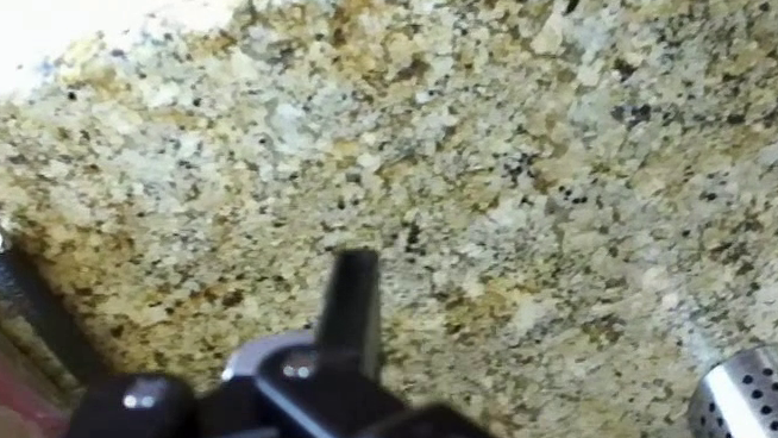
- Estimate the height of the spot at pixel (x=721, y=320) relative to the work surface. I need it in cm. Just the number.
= 0.0
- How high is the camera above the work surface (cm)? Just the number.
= 47.0
